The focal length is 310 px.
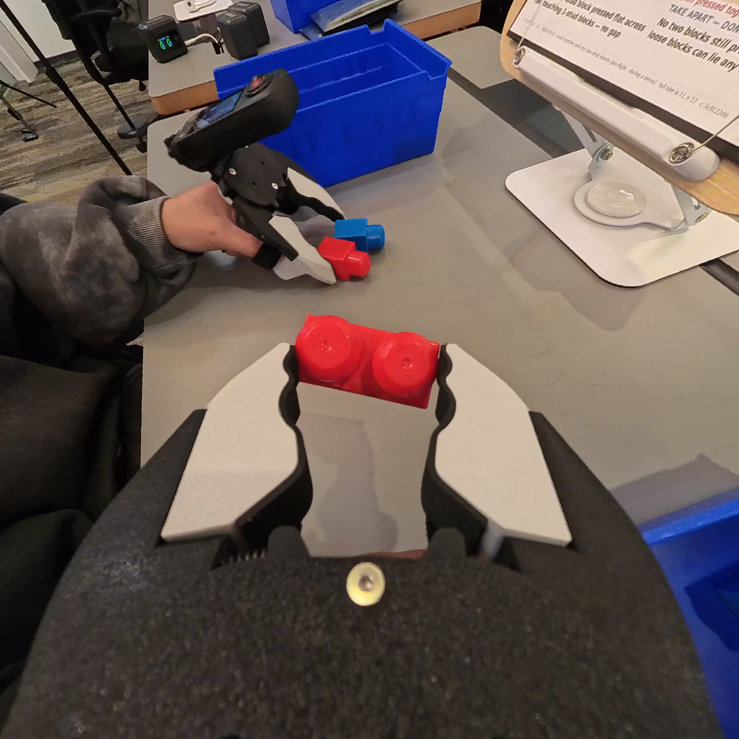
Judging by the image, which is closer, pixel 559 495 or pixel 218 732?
pixel 218 732

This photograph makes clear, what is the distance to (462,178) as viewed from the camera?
1.424 ft

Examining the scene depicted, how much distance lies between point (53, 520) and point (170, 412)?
129 mm

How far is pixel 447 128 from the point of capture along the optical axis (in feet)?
1.64

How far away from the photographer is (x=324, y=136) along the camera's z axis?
396mm

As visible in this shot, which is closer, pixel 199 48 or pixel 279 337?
pixel 279 337

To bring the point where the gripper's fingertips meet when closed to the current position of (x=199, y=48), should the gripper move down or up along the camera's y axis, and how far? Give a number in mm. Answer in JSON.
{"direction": "up", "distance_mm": 772}

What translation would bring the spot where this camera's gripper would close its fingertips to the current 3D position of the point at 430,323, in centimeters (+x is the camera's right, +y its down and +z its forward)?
(6.4, -3.8, 17.7)

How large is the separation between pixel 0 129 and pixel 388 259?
4.32 meters

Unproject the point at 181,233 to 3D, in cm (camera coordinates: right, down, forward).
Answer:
(-19.8, -14.4, 32.8)

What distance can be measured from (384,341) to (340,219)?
315 mm

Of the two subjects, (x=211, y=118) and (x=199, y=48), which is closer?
(x=211, y=118)

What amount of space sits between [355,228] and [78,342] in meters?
0.36

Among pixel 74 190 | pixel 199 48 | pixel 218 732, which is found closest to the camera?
pixel 218 732

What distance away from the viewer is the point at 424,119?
1.386ft

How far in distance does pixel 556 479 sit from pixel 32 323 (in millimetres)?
495

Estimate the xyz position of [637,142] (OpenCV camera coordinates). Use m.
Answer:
(0.191, -0.162, 0.221)

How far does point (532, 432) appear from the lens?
0.08 m

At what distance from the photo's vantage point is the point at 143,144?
2102mm

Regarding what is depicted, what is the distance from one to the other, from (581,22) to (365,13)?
64.1 centimetres

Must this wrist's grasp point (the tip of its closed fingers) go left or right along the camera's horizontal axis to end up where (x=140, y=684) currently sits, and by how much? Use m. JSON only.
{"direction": "left", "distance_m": 0.029}

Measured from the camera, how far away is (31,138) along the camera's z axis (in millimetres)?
2462

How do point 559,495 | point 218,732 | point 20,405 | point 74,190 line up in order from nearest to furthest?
point 218,732 → point 559,495 → point 20,405 → point 74,190

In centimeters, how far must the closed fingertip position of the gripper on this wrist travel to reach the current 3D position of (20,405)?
35.0

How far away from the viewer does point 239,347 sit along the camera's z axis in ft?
1.09

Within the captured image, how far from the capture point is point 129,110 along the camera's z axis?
8.262 feet

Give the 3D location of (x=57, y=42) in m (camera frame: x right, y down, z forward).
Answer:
(-3.211, -3.362, 3.188)
